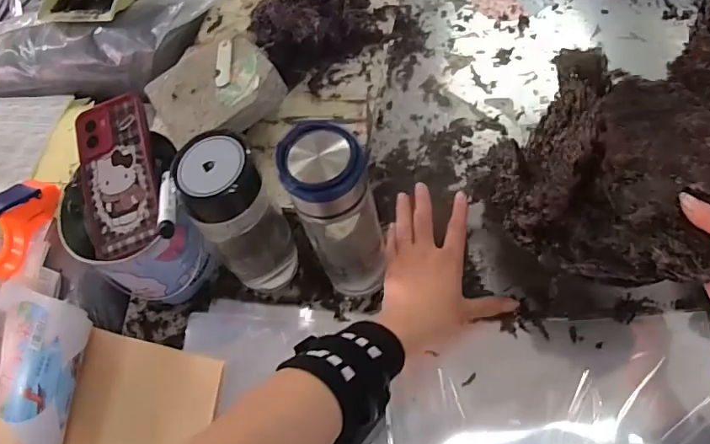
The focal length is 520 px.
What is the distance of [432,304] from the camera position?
0.439 m

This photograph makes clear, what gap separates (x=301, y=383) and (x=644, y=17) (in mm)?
743

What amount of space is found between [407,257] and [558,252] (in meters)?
0.136

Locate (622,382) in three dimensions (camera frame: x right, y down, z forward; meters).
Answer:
(0.254, 0.163, 0.443)

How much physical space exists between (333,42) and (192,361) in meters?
0.427

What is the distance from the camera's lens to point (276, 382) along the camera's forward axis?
1.057ft

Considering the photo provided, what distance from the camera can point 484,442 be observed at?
44.1cm

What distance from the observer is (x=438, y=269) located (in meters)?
0.450

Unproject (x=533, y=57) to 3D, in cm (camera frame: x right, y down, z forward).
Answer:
(23.9, -22.7, 65.5)

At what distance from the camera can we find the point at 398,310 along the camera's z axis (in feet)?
1.447

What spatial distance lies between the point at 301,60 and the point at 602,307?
1.542 feet

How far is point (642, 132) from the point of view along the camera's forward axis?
0.351 m

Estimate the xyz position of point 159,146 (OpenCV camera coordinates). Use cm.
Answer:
(-20.4, -7.2, 50.1)

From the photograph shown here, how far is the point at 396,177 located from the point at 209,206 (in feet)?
0.798

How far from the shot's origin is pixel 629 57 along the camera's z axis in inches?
25.03

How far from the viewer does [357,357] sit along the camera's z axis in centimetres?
36.1

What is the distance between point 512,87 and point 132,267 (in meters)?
0.499

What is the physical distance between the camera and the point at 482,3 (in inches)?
28.63
